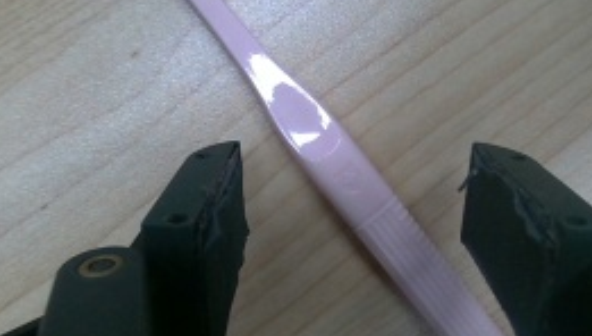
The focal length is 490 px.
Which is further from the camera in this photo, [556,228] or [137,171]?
[137,171]

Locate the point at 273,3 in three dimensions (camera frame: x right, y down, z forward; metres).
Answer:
(-0.005, -0.038, 0.115)

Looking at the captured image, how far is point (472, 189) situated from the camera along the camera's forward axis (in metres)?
0.097

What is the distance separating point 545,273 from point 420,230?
45 mm

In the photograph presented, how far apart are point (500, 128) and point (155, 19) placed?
85 mm

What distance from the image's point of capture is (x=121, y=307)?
63 mm

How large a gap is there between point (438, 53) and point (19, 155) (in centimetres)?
9.9

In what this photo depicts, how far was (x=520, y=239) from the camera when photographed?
0.258 feet

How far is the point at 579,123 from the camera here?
120 mm

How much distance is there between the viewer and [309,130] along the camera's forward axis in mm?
113

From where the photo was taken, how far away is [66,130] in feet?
0.371

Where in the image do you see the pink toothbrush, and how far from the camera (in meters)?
[343,182], 0.113 meters

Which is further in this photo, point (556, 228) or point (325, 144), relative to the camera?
point (325, 144)

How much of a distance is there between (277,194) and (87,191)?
4.3 cm

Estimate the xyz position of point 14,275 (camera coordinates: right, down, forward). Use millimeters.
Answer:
(-63, 24, 113)

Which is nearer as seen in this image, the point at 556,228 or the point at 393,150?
the point at 556,228

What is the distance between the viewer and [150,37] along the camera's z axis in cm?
11.3

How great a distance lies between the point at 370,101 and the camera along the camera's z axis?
0.117m
